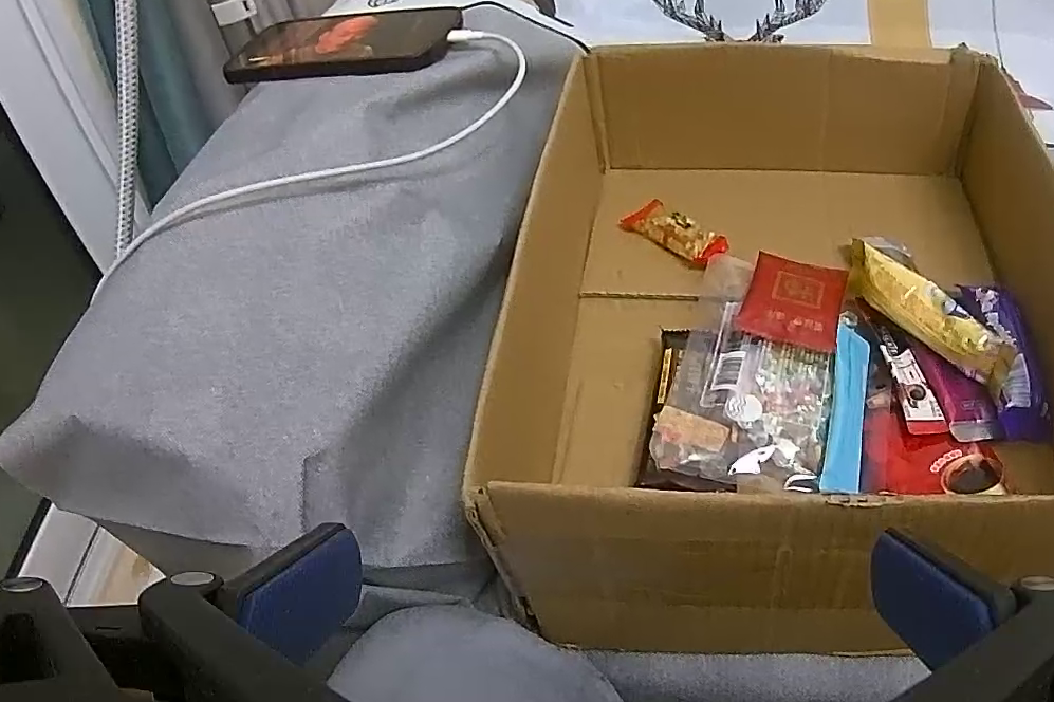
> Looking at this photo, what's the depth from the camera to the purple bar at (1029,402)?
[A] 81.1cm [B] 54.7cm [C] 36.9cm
C
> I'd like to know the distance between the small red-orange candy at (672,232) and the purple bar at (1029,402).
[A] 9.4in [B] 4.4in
A
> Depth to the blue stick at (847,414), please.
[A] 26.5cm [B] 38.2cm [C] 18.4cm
B
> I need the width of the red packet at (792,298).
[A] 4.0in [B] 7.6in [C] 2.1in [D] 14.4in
C
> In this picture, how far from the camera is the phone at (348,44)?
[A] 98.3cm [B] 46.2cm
B
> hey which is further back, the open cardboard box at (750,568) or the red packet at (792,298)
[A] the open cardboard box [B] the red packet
B
